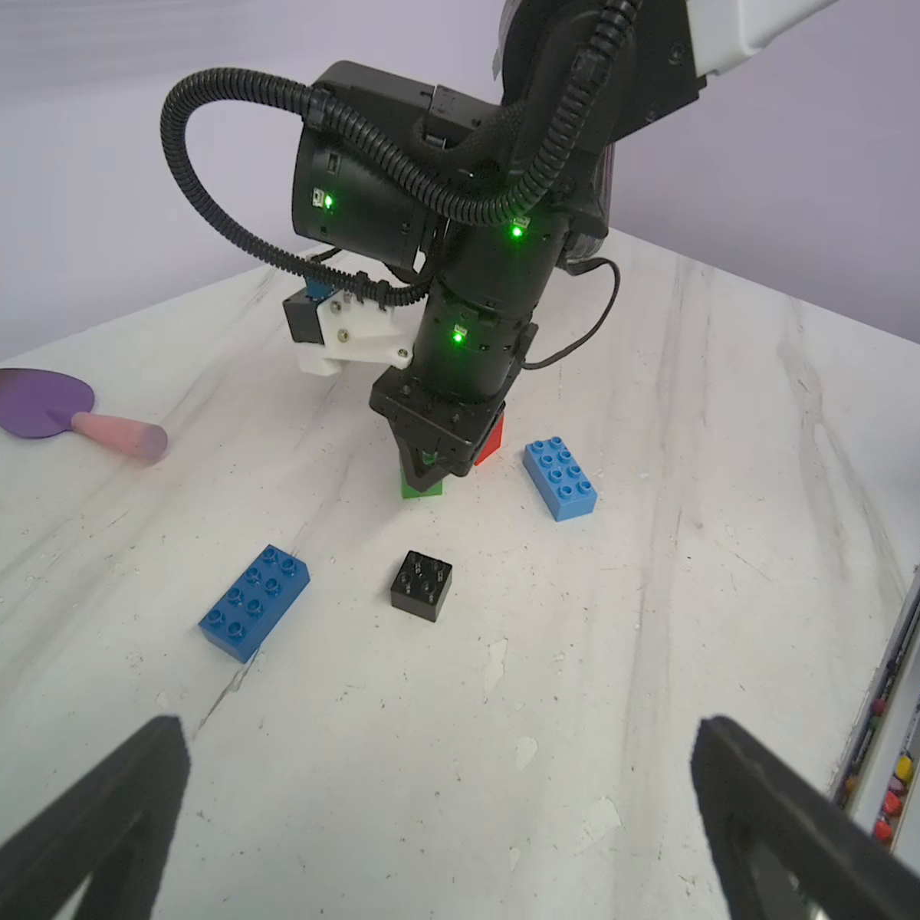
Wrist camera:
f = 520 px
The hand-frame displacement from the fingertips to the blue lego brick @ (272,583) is 4.5 in to the left, 5.2 in down and 7.9 in forward.
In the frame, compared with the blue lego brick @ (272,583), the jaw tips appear lower.
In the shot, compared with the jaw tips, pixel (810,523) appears higher.
